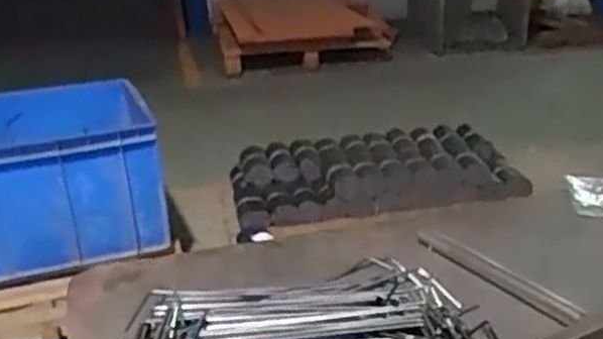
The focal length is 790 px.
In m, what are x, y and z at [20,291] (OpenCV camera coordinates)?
(-0.707, 0.311, 2.037)

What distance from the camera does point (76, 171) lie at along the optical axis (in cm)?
209.6

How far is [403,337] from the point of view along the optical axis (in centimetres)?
58.3

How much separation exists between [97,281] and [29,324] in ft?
4.197

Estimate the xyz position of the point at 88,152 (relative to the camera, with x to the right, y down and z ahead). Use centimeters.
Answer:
(-54.7, -3.8, 210.8)

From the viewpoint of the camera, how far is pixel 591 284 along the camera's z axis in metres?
0.756

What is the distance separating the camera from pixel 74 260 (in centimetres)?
205.8

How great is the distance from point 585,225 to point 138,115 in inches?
62.77

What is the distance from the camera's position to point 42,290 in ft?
6.679

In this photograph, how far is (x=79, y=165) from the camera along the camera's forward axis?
210.1cm

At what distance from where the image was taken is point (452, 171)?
2571 millimetres

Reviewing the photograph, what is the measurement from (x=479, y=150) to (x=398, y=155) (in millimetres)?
277

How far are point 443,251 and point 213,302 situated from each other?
0.894 feet

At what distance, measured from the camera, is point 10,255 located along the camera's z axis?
2.029m

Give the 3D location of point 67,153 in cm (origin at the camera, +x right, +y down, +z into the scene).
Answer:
(-59.5, -3.5, 208.6)

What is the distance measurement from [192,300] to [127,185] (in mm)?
1515

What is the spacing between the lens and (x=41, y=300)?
6.683ft
